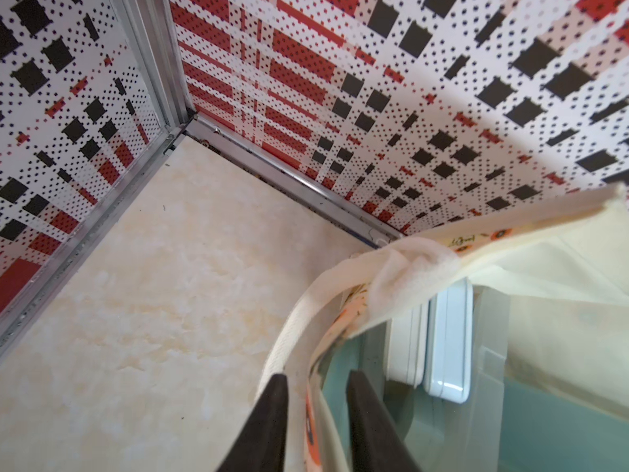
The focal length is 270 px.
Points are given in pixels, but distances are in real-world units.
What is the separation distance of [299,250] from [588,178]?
12.65 inches

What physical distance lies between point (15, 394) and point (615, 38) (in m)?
0.567

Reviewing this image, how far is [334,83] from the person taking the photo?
0.289 metres

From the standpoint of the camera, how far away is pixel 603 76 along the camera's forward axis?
0.621 feet

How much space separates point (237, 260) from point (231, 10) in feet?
0.850

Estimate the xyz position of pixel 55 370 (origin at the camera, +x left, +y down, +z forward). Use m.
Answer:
(0.272, 0.132, 0.289)

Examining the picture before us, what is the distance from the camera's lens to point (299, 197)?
43.4 centimetres

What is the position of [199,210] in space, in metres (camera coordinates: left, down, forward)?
(0.157, -0.033, 0.372)

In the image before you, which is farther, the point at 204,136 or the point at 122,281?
the point at 204,136

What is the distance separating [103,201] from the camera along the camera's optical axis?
1.270ft

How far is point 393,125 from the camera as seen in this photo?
303 mm

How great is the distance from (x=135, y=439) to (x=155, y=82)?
38.7 cm

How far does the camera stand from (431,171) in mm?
338

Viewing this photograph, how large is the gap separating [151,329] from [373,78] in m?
0.354

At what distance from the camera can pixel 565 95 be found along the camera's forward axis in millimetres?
209

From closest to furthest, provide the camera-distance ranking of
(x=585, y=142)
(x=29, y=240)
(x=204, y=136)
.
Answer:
1. (x=585, y=142)
2. (x=29, y=240)
3. (x=204, y=136)

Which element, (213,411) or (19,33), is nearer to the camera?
(19,33)

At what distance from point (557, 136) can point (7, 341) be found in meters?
0.579

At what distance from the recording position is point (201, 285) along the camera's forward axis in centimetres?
34.7

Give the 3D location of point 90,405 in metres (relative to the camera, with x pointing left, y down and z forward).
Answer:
(0.235, 0.165, 0.288)

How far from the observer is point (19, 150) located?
10.09 inches

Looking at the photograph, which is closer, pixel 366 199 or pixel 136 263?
pixel 136 263

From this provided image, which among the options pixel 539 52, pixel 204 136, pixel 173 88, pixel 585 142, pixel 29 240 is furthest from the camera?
pixel 204 136
